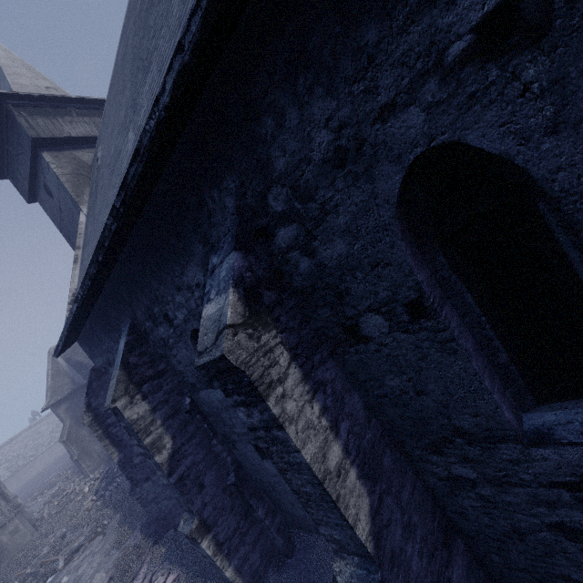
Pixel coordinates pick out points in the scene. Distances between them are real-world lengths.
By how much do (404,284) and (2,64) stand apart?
17883 millimetres

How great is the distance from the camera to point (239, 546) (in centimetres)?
598

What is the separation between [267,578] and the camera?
584 cm

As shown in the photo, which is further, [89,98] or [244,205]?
[89,98]

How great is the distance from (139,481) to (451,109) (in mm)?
12125

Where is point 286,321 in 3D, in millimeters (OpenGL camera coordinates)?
(-57, -336, -3311)

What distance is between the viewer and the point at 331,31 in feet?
6.84

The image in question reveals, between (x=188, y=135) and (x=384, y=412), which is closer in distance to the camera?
(x=188, y=135)

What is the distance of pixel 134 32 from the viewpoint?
6000 mm

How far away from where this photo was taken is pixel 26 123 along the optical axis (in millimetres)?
10078

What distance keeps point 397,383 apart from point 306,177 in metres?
2.36

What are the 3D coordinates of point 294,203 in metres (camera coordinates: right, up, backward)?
(0.03, 0.87, -2.87)

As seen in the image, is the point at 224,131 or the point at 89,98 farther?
the point at 89,98

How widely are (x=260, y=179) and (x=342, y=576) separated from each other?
4226mm

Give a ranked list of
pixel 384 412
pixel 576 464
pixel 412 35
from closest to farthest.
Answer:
pixel 412 35, pixel 576 464, pixel 384 412

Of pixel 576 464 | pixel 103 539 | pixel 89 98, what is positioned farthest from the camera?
pixel 103 539

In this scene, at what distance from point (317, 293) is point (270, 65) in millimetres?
2118

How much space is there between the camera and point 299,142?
2574mm

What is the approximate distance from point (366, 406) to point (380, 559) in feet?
4.69

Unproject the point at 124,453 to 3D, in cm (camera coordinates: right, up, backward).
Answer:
(-539, -522, -941)

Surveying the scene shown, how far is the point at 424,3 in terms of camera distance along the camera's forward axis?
177 centimetres

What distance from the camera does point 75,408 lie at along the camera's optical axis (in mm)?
25812

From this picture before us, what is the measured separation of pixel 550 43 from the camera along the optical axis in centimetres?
158
